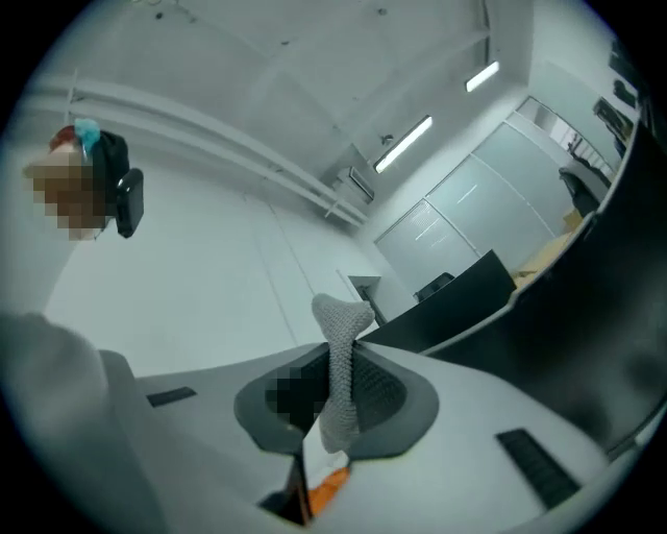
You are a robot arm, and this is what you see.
(1) depth of the spot at (434, 259)
Solution: 2.26 m
(2) Which is further off, the spot at (474, 193) or the spot at (417, 152)?
Solution: The spot at (417, 152)
(3) Distance, the spot at (363, 188) to the spot at (417, 152)?
Solution: 1.34 m
(4) Is the spot at (311, 292) less than 2.7 m from the camera?
Solution: Yep
